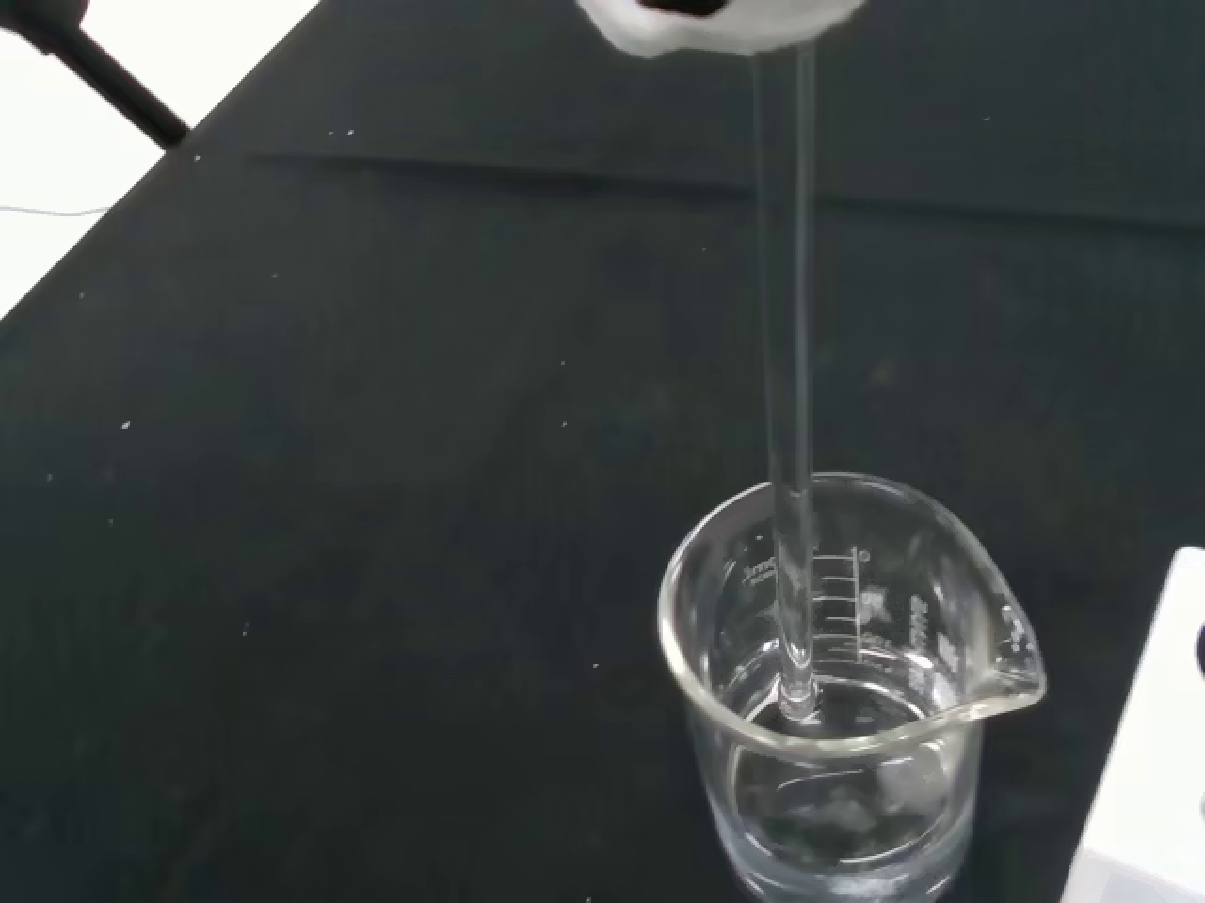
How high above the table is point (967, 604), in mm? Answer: Around 82 mm
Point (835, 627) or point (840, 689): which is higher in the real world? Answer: Point (835, 627)
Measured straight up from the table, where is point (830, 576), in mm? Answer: Around 64 mm
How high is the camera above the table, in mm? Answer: Around 293 mm
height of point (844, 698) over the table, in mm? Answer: Around 19 mm
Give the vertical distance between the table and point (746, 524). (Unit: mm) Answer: Around 90 mm
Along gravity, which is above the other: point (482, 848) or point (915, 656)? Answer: Point (915, 656)
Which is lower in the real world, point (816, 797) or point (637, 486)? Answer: Point (637, 486)
